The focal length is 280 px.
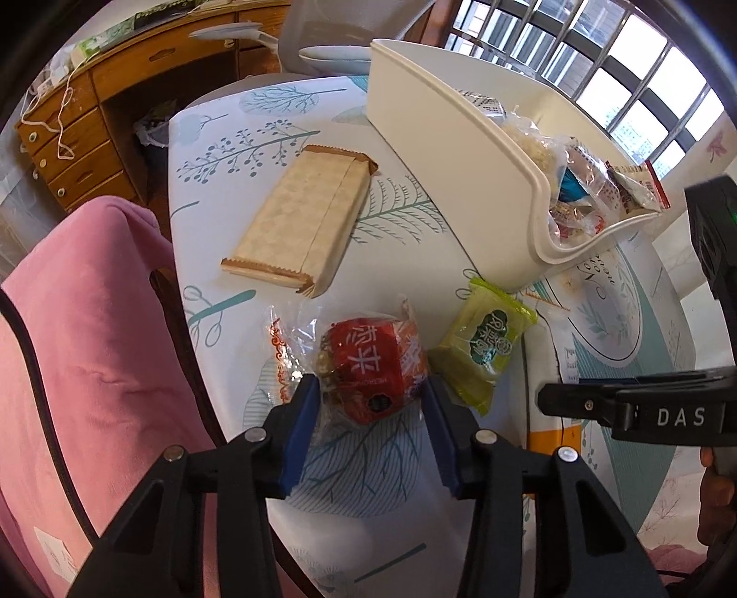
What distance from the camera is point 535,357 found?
149mm

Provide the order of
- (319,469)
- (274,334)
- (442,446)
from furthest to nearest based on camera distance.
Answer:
(274,334) → (319,469) → (442,446)

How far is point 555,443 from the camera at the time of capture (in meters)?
0.120

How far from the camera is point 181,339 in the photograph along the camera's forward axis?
1.772 feet

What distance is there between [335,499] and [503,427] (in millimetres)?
101

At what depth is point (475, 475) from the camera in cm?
6.4

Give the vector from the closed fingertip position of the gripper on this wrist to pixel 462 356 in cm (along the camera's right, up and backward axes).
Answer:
(5.0, 1.2, -1.0)

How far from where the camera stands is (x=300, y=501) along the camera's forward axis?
0.113 m

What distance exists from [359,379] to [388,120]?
213mm

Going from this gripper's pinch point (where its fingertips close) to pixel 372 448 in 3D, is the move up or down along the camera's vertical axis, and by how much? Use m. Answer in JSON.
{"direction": "down", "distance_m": 0.033}

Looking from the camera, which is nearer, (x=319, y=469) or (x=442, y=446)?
(x=442, y=446)

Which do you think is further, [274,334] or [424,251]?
[424,251]

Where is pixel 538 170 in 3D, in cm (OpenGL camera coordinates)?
(7.9, 6.5, -10.2)

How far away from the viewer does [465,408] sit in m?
0.091

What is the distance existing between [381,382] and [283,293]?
0.077m

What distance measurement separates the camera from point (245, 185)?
180mm

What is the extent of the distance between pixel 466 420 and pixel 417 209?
0.158 m

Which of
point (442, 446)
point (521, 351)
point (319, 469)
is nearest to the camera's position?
point (442, 446)

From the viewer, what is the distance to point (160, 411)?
0.937ft

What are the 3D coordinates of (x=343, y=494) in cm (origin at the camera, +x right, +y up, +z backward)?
(-1.1, -8.9, -11.8)

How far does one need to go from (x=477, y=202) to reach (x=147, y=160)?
1.458 meters

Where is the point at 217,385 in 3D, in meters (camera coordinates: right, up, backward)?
(-0.076, -0.037, -0.128)

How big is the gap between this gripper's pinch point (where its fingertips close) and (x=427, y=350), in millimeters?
42

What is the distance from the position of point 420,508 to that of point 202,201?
238mm

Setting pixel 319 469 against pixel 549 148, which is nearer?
pixel 319 469

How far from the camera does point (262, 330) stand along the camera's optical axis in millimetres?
143

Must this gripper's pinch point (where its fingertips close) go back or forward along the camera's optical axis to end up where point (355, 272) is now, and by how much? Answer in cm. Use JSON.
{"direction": "forward", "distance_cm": 3.6}
